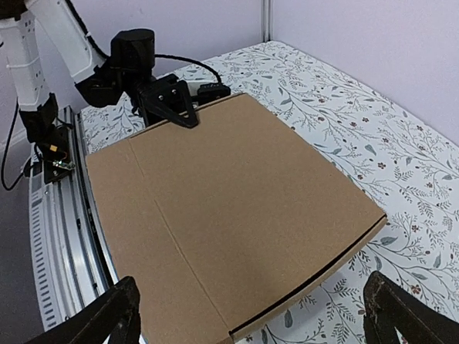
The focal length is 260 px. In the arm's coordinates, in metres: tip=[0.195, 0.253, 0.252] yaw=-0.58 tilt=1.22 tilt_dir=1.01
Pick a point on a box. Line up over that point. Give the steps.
Box: pixel (228, 218)
Going straight down, the gripper lands at: (259, 329)
Offset right in the picture ≈ -0.024 m
Offset up in the picture ≈ 0.098 m
Picture right, in the arm's axes = (cos(yaw), sin(yaw)) = (cos(-0.58), sin(-0.58)) = (0.836, -0.548)
Picture up, in the arm's axes = (-sin(yaw), cos(yaw)) = (0.548, 0.836)
Move = offset right × picture right + offset up × picture up = -0.024 × (0.836, -0.548) + 0.098 × (0.548, 0.836) = (0.034, 0.095) m
Target = tip + move = (0.195, 0.253) + (0.034, 0.095) = (0.229, 0.348) m
Distance to move = √(0.034² + 0.095²) = 0.101 m
Lined up before moving (within 0.02 m)? 0.101 ≥ 0.02, so no
